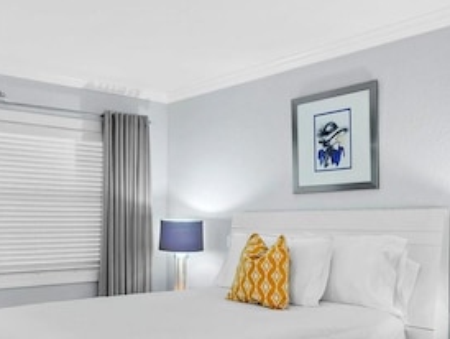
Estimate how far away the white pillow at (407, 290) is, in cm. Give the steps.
Opposite edges: (411, 257), (400, 317)
Physical size ≈ 36.1 cm
Size in the image = sqrt((411 - 400)^2 + (317 - 257)^2) = 61 px
Focal length ≈ 550 px
Distance from the camera = focal length * physical size / size in the image = 550 * 36.1 / 61 = 325.5 cm
